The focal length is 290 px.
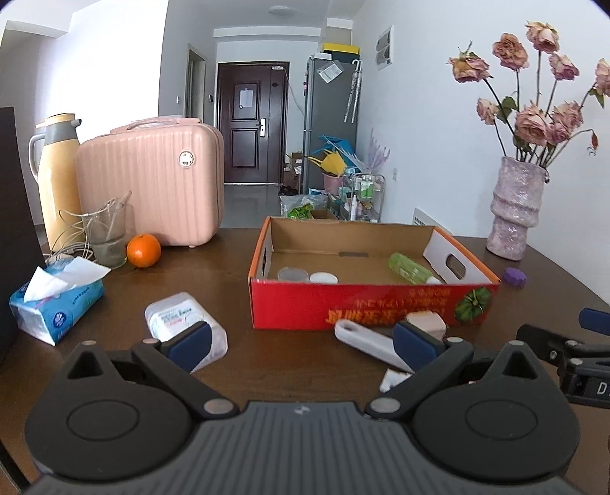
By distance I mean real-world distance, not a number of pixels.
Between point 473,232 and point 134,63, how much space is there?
307.4cm

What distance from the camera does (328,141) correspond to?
2.538 m

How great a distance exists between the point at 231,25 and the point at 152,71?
221.5cm

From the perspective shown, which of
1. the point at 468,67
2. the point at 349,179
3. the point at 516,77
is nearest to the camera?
the point at 468,67

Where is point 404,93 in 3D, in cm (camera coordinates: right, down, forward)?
(68.6, -109.3, 162.6)

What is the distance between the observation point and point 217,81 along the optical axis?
398.4 cm

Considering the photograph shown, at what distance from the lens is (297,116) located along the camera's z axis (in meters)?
4.345

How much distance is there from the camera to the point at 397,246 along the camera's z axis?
1.773 feet

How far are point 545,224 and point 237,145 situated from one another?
4624mm

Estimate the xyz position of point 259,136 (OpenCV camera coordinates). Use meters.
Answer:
(-0.738, -1.963, 4.462)

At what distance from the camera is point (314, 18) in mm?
3020

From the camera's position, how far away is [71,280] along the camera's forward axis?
29.1 centimetres

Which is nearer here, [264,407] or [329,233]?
[264,407]

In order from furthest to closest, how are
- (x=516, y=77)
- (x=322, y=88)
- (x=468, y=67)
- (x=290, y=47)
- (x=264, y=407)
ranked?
(x=290, y=47) → (x=322, y=88) → (x=516, y=77) → (x=468, y=67) → (x=264, y=407)

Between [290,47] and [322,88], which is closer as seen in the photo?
[322,88]

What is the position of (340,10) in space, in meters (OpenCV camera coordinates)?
(0.450, -2.953, 2.495)

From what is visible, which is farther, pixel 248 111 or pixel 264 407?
pixel 248 111

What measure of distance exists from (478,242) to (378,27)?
2.394 m

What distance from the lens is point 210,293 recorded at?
40.0 centimetres

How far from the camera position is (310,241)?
1.747 ft

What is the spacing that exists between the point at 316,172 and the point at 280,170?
1.853 m

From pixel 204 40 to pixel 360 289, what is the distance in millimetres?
4395

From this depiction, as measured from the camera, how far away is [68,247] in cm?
47.2
